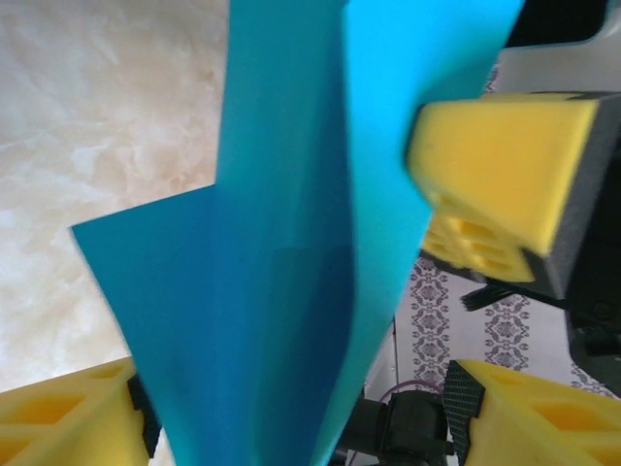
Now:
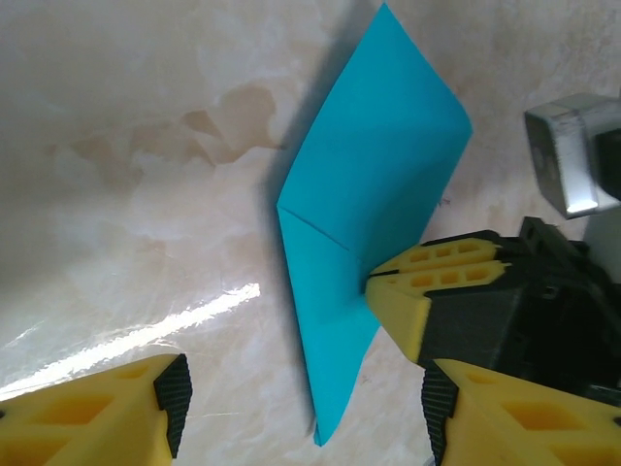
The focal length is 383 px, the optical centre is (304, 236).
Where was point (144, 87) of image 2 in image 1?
out of view
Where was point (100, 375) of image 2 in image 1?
on the gripper
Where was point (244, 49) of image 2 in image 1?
out of view
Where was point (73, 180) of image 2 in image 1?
out of view
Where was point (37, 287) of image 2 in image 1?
out of view
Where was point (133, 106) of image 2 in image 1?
out of view
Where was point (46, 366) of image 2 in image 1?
out of view
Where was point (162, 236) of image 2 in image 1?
out of view
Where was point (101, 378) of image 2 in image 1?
on the gripper
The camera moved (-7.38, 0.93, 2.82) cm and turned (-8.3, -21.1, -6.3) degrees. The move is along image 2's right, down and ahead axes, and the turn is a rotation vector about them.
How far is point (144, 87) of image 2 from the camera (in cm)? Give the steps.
Same point in image 1: out of view, so can't triangulate
Estimated depth ~ 12.2 cm
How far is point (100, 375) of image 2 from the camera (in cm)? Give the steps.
Same point in image 1: it moves with the camera, so can't triangulate
Estimated depth ~ 7.8 cm
